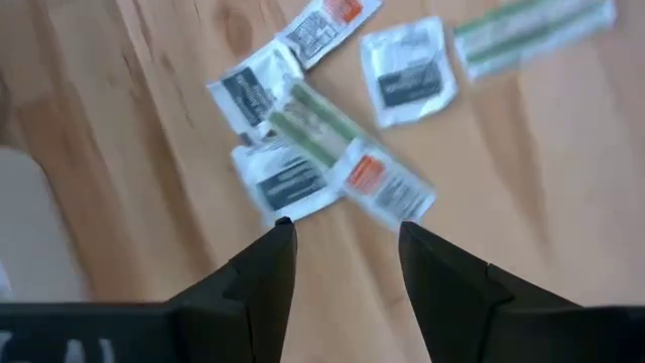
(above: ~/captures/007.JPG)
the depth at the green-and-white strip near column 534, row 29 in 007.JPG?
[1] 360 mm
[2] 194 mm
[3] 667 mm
2
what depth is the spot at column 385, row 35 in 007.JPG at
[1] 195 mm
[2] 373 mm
1
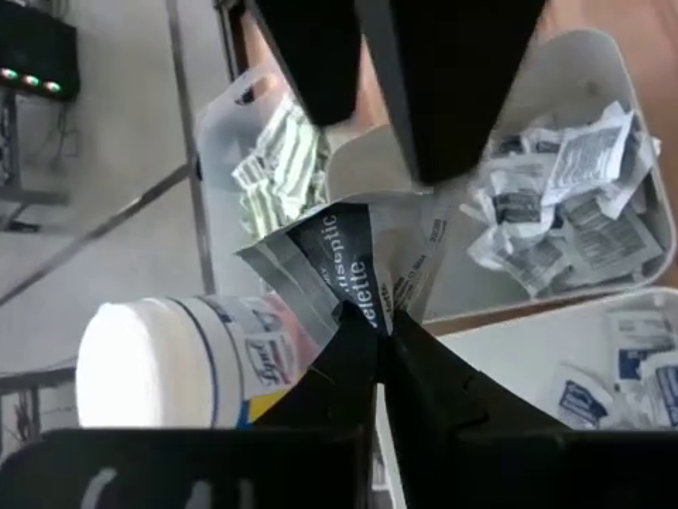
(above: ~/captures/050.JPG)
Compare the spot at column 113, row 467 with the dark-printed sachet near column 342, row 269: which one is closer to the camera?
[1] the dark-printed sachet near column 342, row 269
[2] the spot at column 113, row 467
2
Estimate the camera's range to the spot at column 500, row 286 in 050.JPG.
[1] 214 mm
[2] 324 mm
2
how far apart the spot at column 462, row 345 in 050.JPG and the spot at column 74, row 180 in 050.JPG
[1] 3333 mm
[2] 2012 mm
1
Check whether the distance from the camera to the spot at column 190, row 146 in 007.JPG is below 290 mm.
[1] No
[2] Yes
2
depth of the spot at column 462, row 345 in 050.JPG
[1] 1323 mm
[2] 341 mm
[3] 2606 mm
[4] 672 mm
2
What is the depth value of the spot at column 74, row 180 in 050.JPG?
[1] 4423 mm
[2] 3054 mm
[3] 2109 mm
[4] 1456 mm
2
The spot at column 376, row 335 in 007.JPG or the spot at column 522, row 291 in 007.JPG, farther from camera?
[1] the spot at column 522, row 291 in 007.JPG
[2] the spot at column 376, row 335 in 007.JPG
2
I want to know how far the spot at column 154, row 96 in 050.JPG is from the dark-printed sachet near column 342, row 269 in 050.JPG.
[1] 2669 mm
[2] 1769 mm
1
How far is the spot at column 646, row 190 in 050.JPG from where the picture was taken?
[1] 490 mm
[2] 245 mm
2
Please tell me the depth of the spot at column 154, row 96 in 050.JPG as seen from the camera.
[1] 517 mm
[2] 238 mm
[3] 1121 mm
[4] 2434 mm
4
